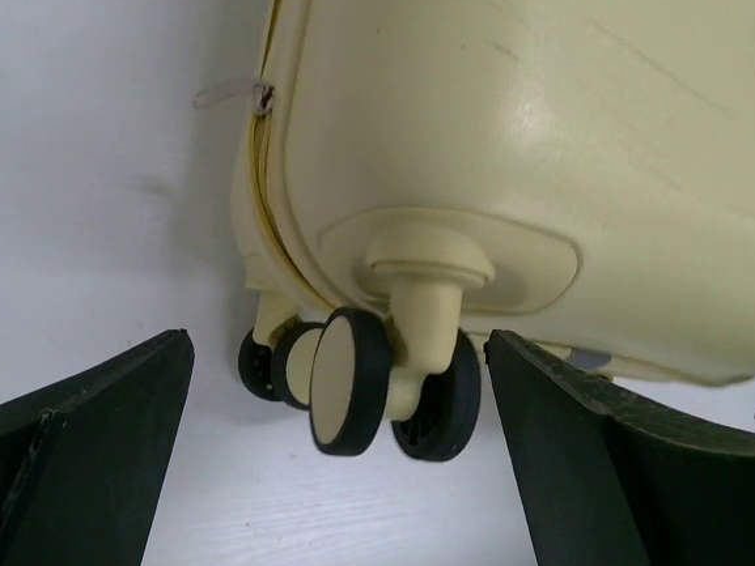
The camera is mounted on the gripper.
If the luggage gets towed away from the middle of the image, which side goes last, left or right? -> left
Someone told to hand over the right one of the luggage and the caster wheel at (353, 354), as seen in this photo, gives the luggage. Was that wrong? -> no
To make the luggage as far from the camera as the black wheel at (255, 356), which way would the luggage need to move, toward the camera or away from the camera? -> away from the camera
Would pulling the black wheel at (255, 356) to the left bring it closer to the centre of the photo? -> no
